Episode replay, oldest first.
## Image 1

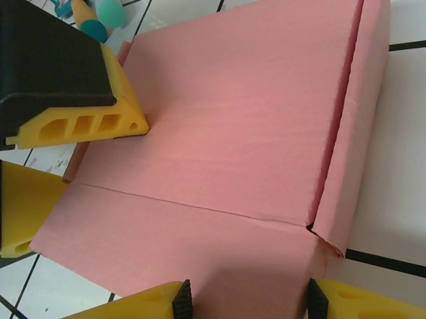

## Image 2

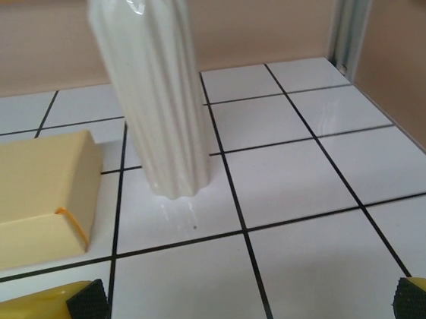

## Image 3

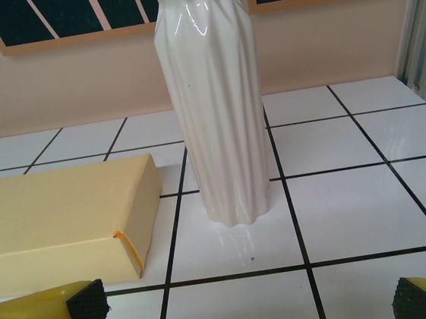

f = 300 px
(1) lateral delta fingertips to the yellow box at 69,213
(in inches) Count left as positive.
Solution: 5.2
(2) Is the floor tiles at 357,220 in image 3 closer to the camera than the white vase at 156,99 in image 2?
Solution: No
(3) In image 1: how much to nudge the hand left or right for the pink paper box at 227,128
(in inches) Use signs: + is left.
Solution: 0.3
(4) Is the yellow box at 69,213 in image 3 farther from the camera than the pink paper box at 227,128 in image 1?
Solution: Yes
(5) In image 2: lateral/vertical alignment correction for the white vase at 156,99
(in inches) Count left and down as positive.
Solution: (2.3, -1.4)
